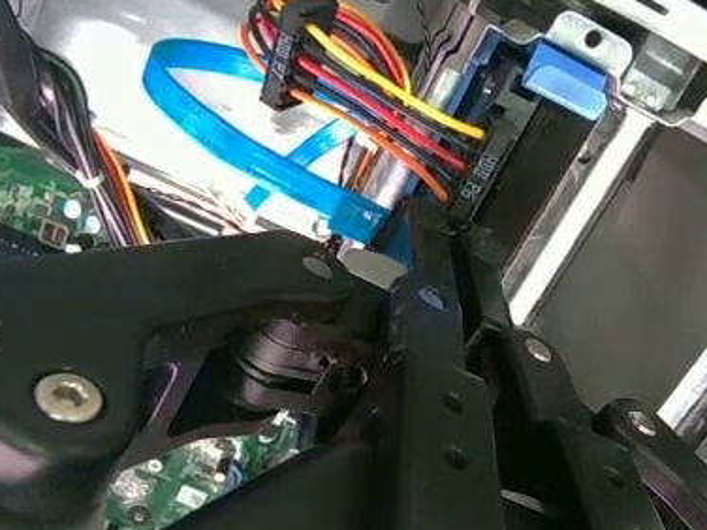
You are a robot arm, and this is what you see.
Estimate, in the real 3D scene, the distance from point 224,164 to point 363,6. In mm, please.
=> 88 mm
Estimate, in the real 3D scene, the distance from point 418,523 to point 329,31. In mm, please.
=> 125 mm
Estimate, in the real 3D scene, the distance from point 390,348 to point 313,70. In mm, please.
=> 83 mm
Ranking point 224,164 and point 313,70 by distance from the camera, which comes out farther?
=> point 224,164
What's the range from the camera to point 363,6, in mm?
=> 299 mm
